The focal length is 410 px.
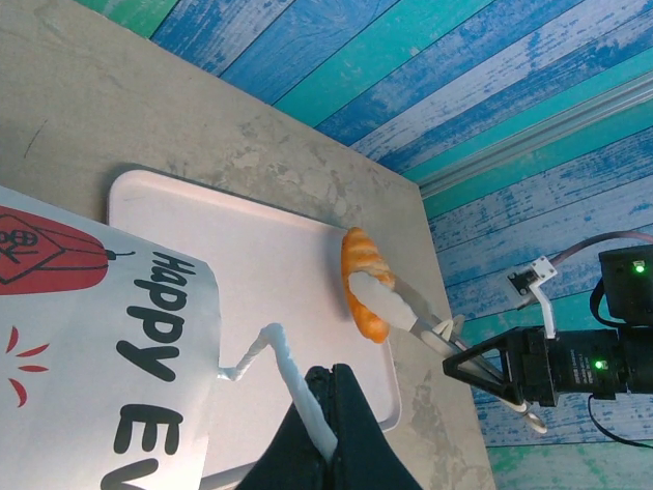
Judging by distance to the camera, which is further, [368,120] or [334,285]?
[368,120]

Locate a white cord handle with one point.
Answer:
(286, 365)

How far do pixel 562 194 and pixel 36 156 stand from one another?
2.657 ft

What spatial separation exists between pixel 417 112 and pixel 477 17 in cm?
18.6

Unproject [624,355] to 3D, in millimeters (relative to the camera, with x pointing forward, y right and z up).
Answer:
(343, 255, -95)

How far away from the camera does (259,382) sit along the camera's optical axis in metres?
0.39

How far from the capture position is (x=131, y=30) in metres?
0.44

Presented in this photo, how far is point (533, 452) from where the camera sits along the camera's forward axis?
2.371 feet

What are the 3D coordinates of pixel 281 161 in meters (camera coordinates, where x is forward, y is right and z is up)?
(0.540, -0.060, 0.112)

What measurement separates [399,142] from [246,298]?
0.48 m

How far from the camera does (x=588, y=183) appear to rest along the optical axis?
737 mm

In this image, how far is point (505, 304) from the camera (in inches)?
31.34

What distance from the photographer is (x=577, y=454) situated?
680 mm

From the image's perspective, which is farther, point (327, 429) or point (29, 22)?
point (29, 22)

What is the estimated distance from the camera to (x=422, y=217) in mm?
852

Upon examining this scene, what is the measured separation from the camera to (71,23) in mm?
366

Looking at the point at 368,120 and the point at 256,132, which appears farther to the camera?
the point at 368,120

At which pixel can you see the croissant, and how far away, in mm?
(359, 252), 496 mm

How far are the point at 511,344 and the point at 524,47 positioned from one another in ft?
1.49
